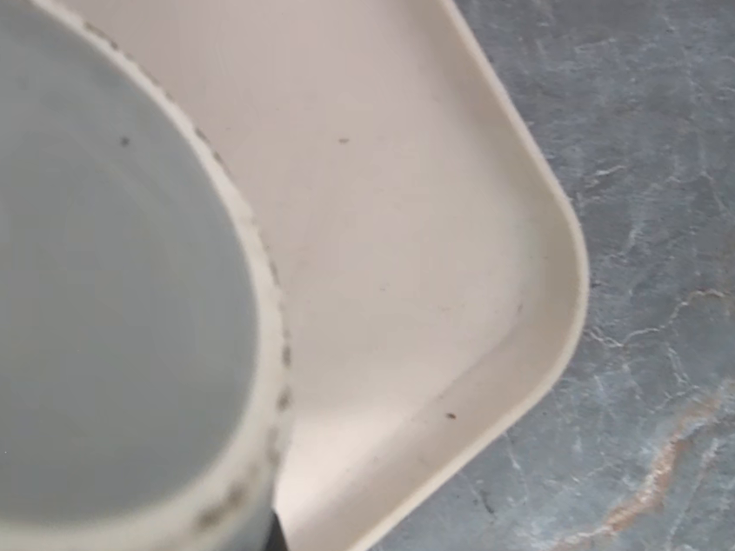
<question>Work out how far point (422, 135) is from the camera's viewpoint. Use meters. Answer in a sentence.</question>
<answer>I'd say 0.162 m.</answer>
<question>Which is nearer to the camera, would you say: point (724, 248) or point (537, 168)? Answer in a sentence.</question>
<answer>That would be point (537, 168).</answer>
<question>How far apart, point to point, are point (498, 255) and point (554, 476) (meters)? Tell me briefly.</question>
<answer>roughly 0.060 m</answer>
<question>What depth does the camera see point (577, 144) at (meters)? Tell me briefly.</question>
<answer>About 0.184 m from the camera.</answer>
